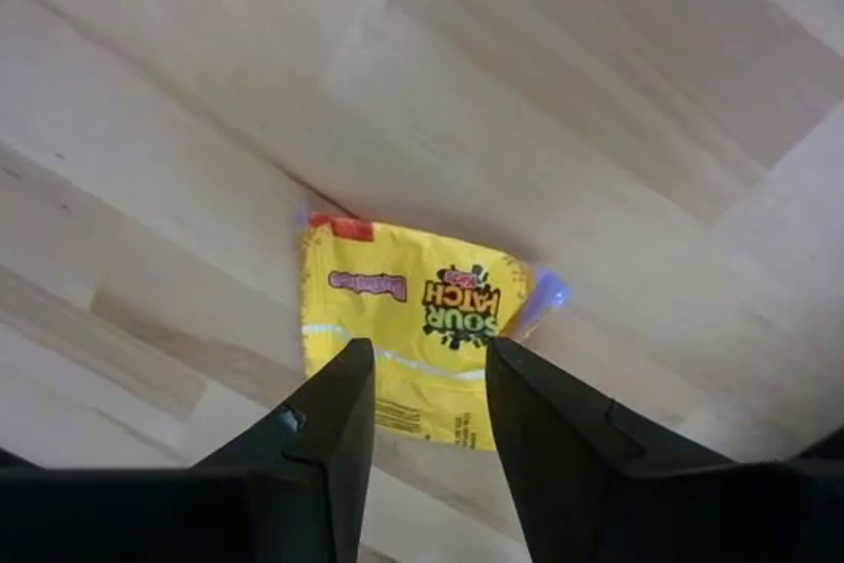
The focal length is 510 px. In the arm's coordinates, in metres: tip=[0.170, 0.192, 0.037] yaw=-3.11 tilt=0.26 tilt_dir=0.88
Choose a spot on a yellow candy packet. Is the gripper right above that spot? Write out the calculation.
Yellow candy packet: pixel (413, 313)
Where the gripper would land: (454, 293)
Error right in the picture: about -0.011 m
Error up in the picture: about -0.008 m
Picture right, in the arm's axes = (cos(yaw), sin(yaw)) = (cos(-3.11), sin(-3.11)) = (-1.000, -0.032)
Picture up, in the arm's axes = (-sin(yaw), cos(yaw)) = (0.032, -1.000)
Move = error right * picture right + error up * picture up = -0.011 * (-1.000, -0.032) + (-0.008) * (0.032, -1.000) = (0.011, 0.008) m
Goal = tip + move = (0.170, 0.192) + (0.011, 0.008) = (0.181, 0.200) m
Length of the move = sqrt(0.011^2 + 0.008^2) = 0.014 m
Lined up (within 0.02 m)? 0.014 < 0.02, so yes
